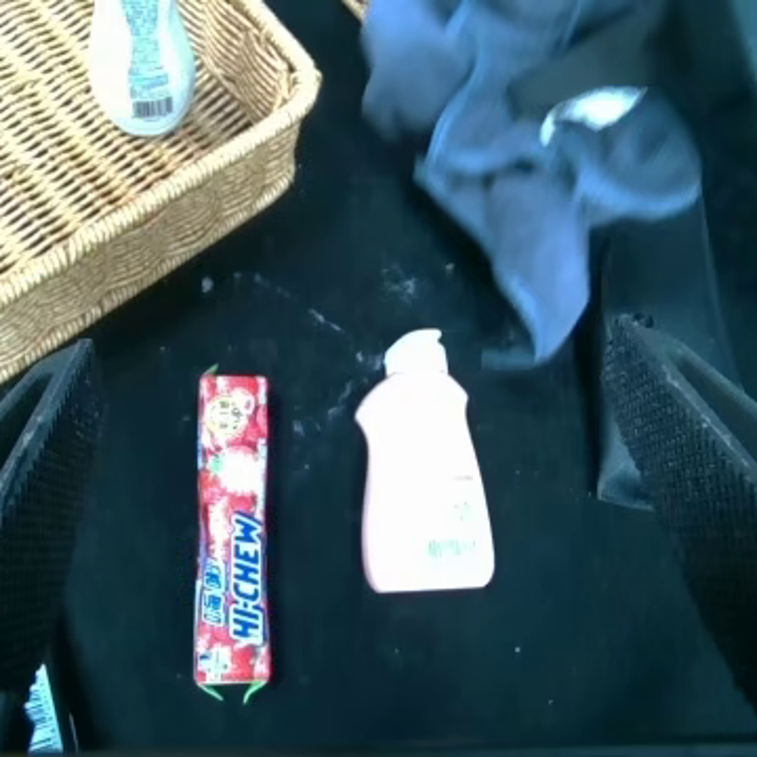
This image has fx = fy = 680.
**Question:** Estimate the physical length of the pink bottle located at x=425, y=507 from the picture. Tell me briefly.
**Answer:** About 115 millimetres, I think.

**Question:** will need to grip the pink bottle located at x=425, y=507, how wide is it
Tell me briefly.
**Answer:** 46 millimetres

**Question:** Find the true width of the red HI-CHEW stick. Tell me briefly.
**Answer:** Roughly 26 millimetres.

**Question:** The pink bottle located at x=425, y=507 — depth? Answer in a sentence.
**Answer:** The camera is 282 millimetres from the pink bottle located at x=425, y=507.

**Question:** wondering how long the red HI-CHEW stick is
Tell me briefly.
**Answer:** 125 millimetres, roughly.

